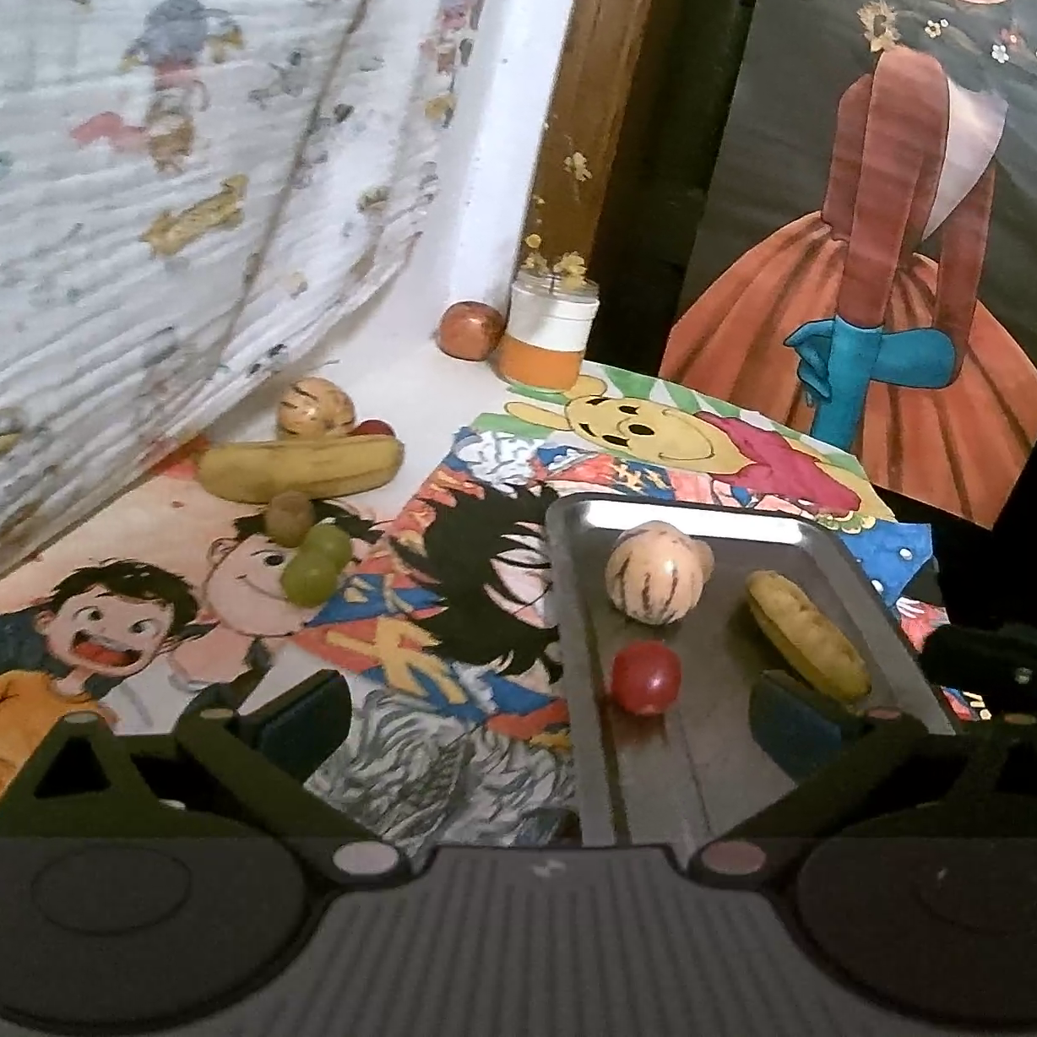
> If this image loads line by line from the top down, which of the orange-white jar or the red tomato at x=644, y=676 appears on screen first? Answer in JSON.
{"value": "the orange-white jar"}
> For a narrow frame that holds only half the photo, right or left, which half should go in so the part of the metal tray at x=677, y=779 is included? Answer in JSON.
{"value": "right"}
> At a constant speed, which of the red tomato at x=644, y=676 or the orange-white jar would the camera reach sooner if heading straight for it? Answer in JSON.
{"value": "the red tomato"}
